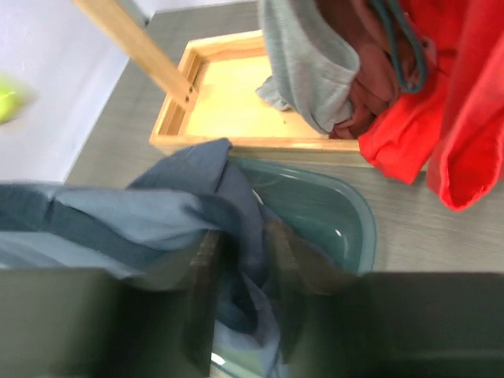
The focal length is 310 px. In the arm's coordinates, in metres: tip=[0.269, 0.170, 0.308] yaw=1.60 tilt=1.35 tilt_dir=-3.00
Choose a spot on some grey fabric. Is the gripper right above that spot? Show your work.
Grey fabric: pixel (316, 64)
Where the gripper would land: (347, 295)
Error right in the picture ≈ 0.030 m, after correcting for the viewing angle (in raw pixels, the point is left of the landing spot)
Error up in the picture ≈ 0.167 m
Picture right, in the arm's axes = (cos(yaw), sin(yaw)) = (cos(1.60), sin(1.60)) = (-0.029, 1.000)
Picture up, in the arm's axes = (-sin(yaw), cos(yaw)) = (-1.000, -0.029)
Move = error right · picture right + error up · picture up = 0.030 · (-0.029, 1.000) + 0.167 · (-1.000, -0.029) = (-0.168, 0.025) m
Target = tip + move = (0.269, 0.170) + (-0.168, 0.025) = (0.101, 0.195) m
Distance to move = √((-0.168)² + 0.025²) = 0.170 m
Lined up (within 0.02 m)? 0.170 ≥ 0.02, so no
